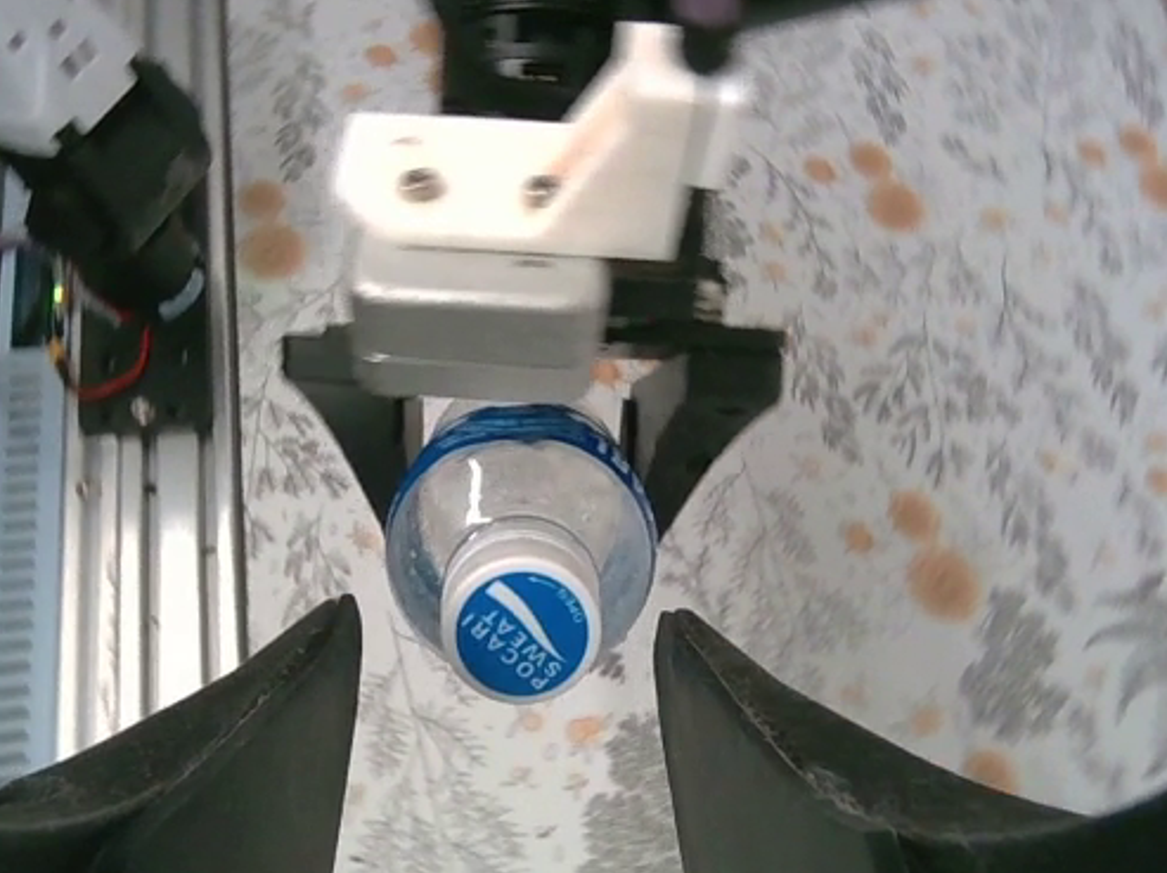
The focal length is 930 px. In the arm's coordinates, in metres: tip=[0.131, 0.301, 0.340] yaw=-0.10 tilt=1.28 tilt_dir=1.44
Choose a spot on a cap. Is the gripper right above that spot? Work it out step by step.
Cap: pixel (521, 616)
Going straight down, the gripper lands at: (498, 657)
Error right in the image ≈ 0.004 m
Error up in the image ≈ 0.006 m
Image right, in the arm's axes = (cos(yaw), sin(yaw)) = (cos(-0.10), sin(-0.10)) = (0.995, -0.100)
Image up, in the arm's axes = (-sin(yaw), cos(yaw)) = (0.100, 0.995)
Move = error right · image right + error up · image up = 0.004 · (0.995, -0.100) + 0.006 · (0.100, 0.995) = (0.005, 0.006) m
Goal = tip + move = (0.131, 0.301) + (0.005, 0.006) = (0.136, 0.307) m
Length of the move = √(0.005² + 0.006²) = 0.008 m
Lined up (within 0.02 m)? 0.008 < 0.02, so yes
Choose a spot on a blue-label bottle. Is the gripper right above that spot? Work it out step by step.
Blue-label bottle: pixel (521, 535)
Going straight down, the gripper lands at: (498, 657)
Error right in the image ≈ 0.005 m
Error up in the image ≈ 0.025 m
Image right, in the arm's axes = (cos(yaw), sin(yaw)) = (cos(-0.10), sin(-0.10)) = (0.995, -0.100)
Image up, in the arm's axes = (-sin(yaw), cos(yaw)) = (0.100, 0.995)
Move = error right · image right + error up · image up = 0.005 · (0.995, -0.100) + 0.025 · (0.100, 0.995) = (0.007, 0.024) m
Goal = tip + move = (0.131, 0.301) + (0.007, 0.024) = (0.138, 0.325) m
Length of the move = √(0.007² + 0.024²) = 0.025 m
Lined up (within 0.02 m)? 0.025 ≥ 0.02, so no
